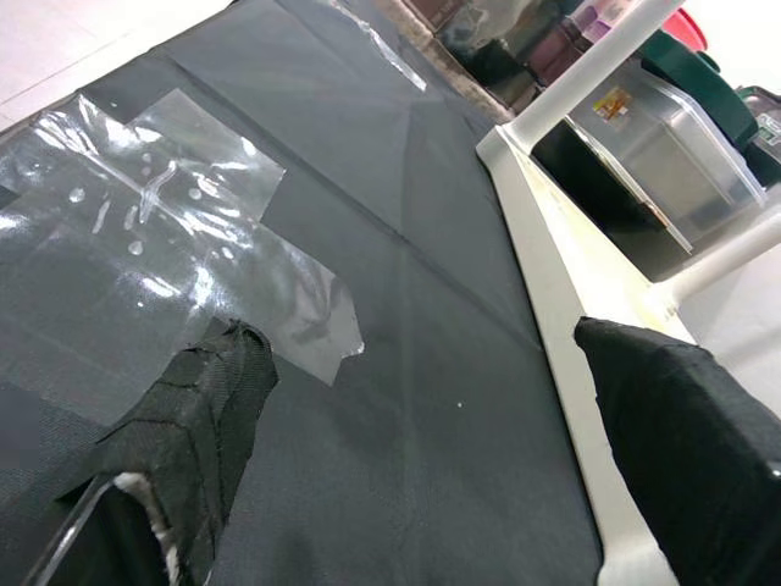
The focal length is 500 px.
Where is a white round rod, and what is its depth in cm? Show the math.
Location: (541, 109)
Edge pixels: (582, 54), (605, 78)
Span in pixels = sqrt((605 - 582)^2 + (78 - 54)^2) = 33 px
Real span: about 3.8 cm
Distance from the camera = focal length * real span / span in pixels = 500 * 3.8 / 33 = 57.6 cm
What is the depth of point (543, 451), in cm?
25.0
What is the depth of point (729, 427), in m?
0.07
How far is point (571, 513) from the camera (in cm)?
24.0
